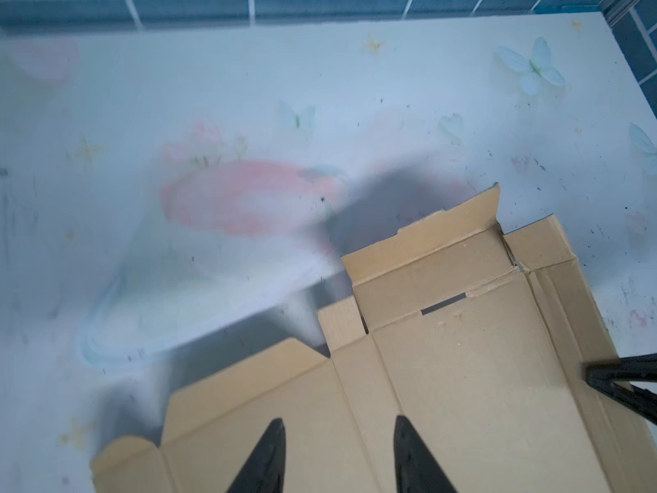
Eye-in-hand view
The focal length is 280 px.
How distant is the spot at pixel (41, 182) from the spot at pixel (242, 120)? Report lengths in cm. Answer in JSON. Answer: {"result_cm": 18}
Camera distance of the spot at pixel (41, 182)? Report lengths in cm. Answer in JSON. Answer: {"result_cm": 25}
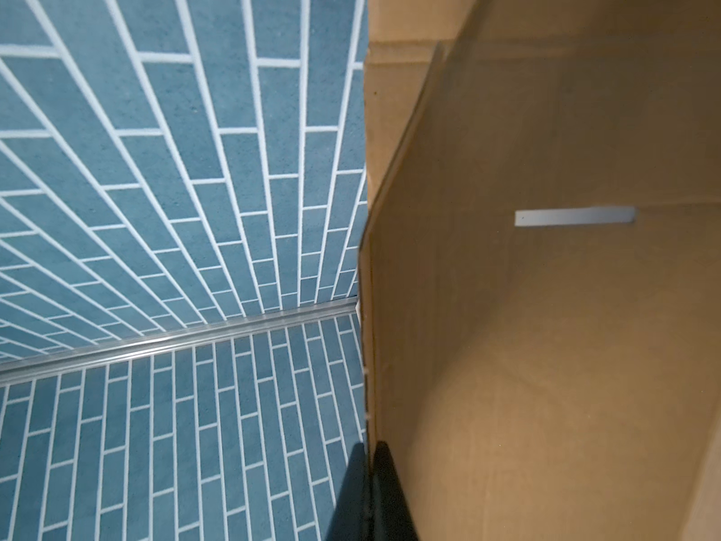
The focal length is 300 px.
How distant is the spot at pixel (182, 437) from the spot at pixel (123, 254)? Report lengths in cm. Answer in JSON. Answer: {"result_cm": 39}
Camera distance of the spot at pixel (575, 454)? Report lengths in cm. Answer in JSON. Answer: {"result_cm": 14}
